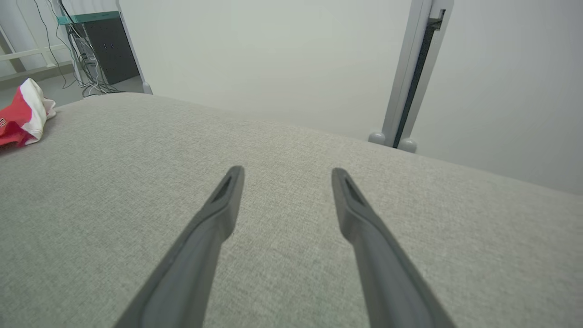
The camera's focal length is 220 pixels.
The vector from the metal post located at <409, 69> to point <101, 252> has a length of five hundred forty-two millimetres.
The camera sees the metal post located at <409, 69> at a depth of four hundred fifty-one millimetres.
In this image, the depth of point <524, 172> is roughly four hundred twenty-seven millimetres.
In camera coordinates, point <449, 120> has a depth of four hundred fifty-seven millimetres.
